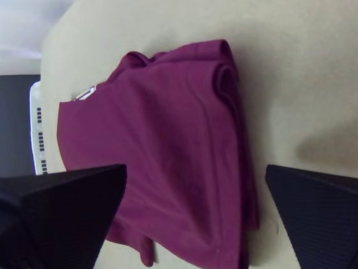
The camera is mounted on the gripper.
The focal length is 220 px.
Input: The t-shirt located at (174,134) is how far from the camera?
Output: 6.3 inches
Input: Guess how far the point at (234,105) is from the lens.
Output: 5.0 inches
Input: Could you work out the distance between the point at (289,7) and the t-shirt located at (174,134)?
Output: 4.6 inches
